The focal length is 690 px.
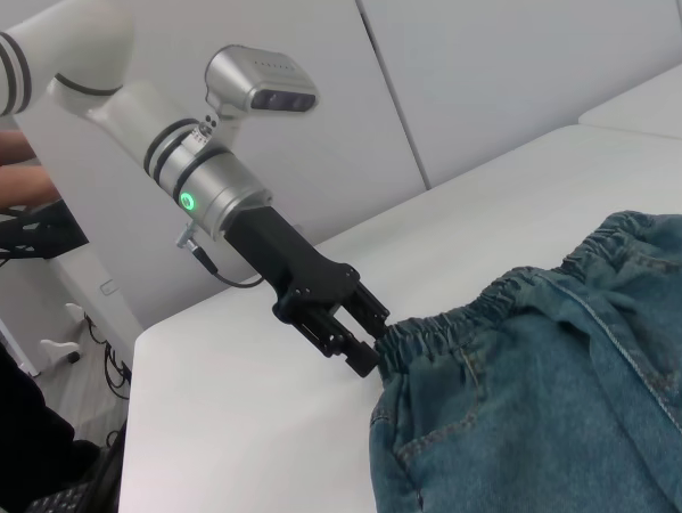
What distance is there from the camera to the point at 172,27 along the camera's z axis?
762 millimetres

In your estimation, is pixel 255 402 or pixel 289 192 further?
pixel 289 192

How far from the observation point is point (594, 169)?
2.327 feet

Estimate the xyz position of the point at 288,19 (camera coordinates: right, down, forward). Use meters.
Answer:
(-0.059, -0.266, 0.785)

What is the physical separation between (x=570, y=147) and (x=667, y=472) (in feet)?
1.780

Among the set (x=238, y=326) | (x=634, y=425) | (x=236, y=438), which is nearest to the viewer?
(x=634, y=425)

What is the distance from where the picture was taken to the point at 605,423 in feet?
1.195

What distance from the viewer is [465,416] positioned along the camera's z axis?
0.424m

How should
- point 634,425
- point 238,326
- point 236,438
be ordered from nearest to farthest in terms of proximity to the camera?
1. point 634,425
2. point 236,438
3. point 238,326

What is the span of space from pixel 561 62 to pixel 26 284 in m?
2.636

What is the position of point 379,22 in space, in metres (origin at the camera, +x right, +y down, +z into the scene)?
(0.045, -0.273, 0.811)

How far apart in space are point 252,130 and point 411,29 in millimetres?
224

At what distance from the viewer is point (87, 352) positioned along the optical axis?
3013mm

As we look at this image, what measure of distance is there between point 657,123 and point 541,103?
0.558 feet

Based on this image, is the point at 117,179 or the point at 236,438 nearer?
the point at 236,438

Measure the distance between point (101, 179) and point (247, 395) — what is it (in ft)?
1.194

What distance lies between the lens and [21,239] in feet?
5.218

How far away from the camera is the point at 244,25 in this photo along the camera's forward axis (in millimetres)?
778

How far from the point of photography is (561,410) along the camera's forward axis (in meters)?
0.389

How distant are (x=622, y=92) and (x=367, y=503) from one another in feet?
2.343

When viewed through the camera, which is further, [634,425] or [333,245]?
[333,245]

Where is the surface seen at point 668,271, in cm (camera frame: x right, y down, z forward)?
(21.9, 1.0, 45.8)

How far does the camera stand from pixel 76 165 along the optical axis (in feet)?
2.623
